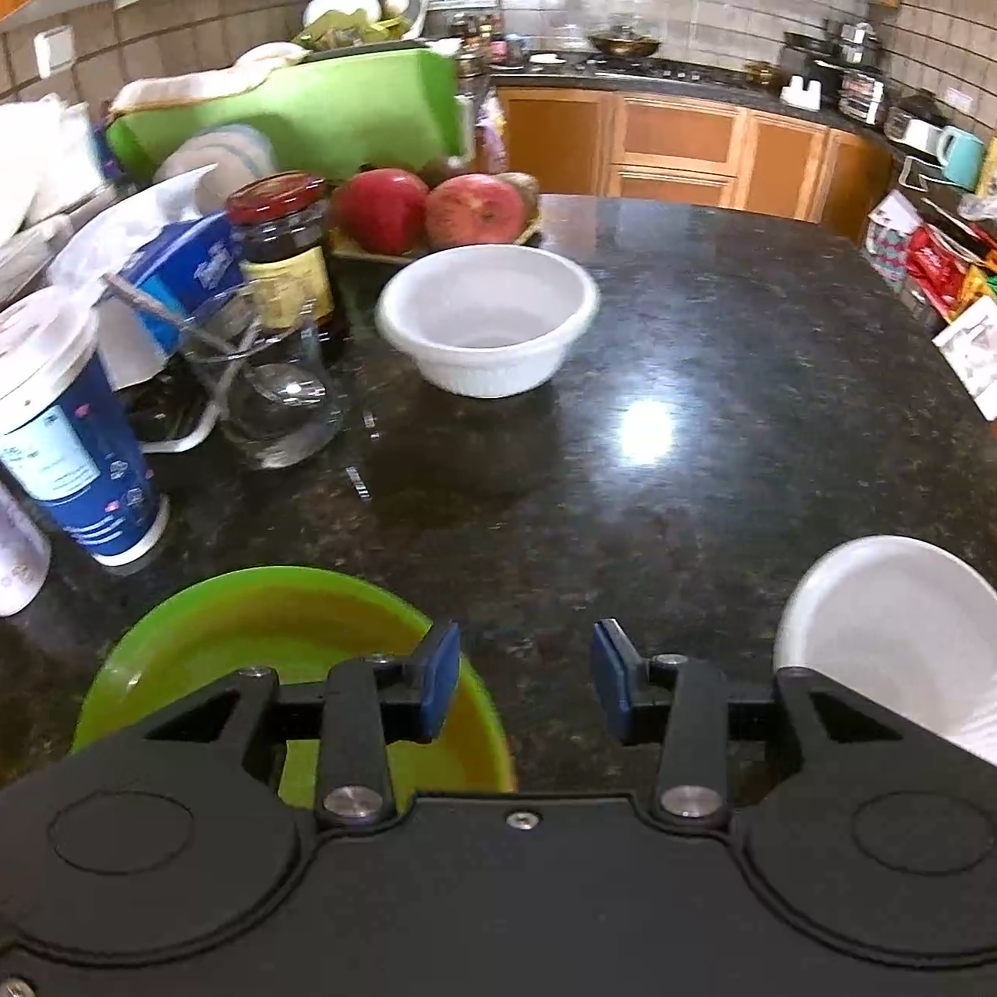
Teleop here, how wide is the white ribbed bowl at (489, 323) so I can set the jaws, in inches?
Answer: 4.7 in or so.
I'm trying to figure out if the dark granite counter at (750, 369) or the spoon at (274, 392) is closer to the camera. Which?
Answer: The spoon is closer to the camera.
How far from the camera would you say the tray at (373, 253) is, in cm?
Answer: Close to 44.7 cm.
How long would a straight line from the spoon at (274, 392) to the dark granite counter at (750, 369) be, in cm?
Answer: They're about 31.1 cm apart.
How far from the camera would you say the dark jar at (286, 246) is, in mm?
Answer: Close to 304 mm.
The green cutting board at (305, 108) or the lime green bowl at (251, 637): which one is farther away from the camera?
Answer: It's the green cutting board.
